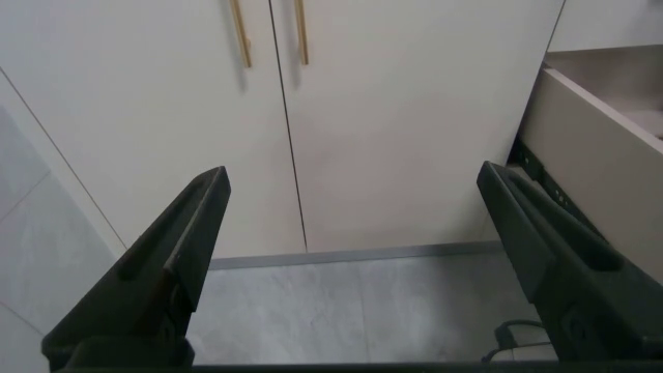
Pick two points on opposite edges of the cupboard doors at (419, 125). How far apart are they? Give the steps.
Physical size ≈ 39.1 cm
Edge pixels: (289, 125), (518, 125)
Size in pixels = 518 - 289 = 229 px
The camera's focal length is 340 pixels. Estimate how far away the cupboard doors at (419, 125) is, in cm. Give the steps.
Distance = focal length · physical size / size in pixels = 340 · 39.1 / 229 = 58.1 cm
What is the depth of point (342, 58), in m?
0.48
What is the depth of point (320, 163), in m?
0.60
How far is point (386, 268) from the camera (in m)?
0.84
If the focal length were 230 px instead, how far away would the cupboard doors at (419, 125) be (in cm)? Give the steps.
Distance = focal length · physical size / size in pixels = 230 · 39.1 / 229 = 39.3 cm
